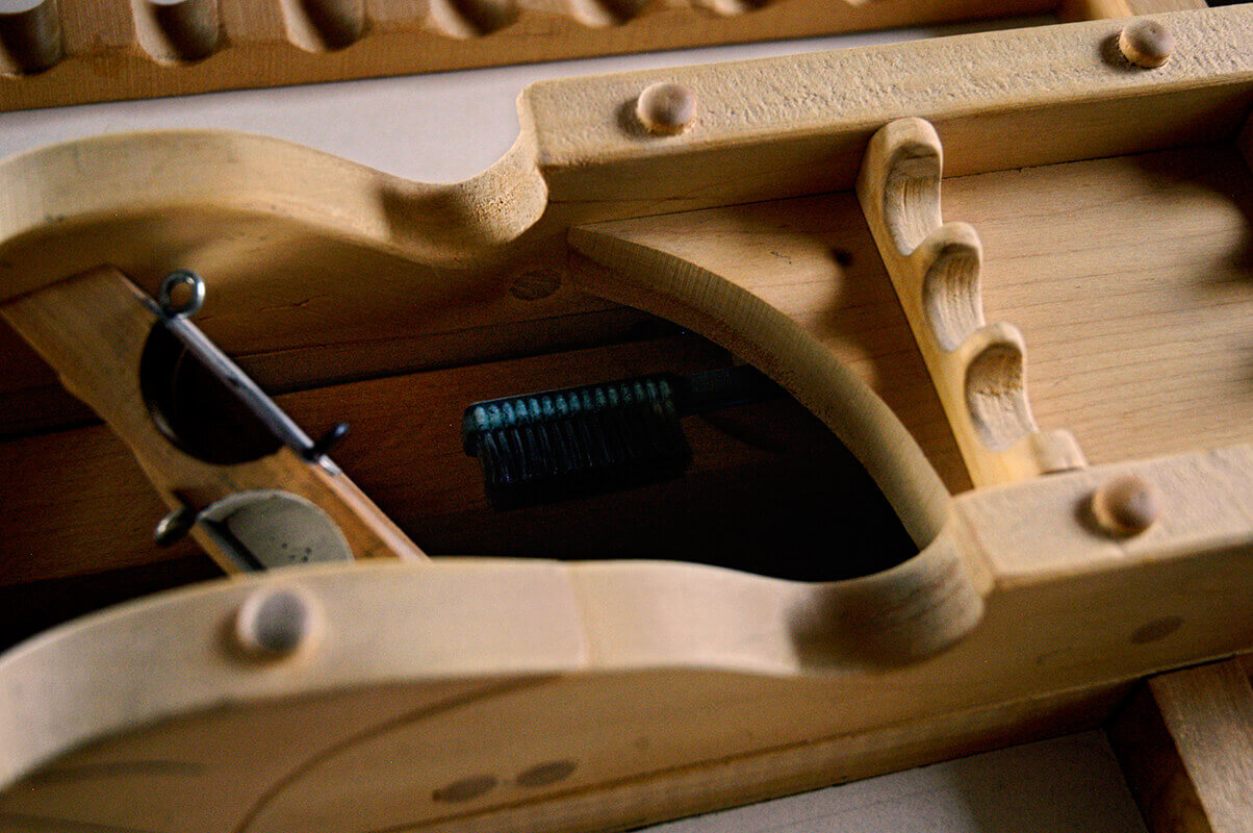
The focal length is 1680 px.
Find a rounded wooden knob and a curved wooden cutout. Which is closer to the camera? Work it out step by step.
Rounded wooden knob: pixel (276, 623), depth ≈ 25.8 cm
Curved wooden cutout: pixel (773, 356), depth ≈ 36.1 cm
Comparison: 25.8 < 36.1
Closer: rounded wooden knob
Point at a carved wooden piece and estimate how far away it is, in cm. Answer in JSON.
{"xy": [955, 312], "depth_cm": 33.7}
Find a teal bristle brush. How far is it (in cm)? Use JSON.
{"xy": [596, 433], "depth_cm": 38.7}
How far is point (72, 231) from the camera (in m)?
0.319
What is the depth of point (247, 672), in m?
0.257
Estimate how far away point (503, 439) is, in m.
0.382
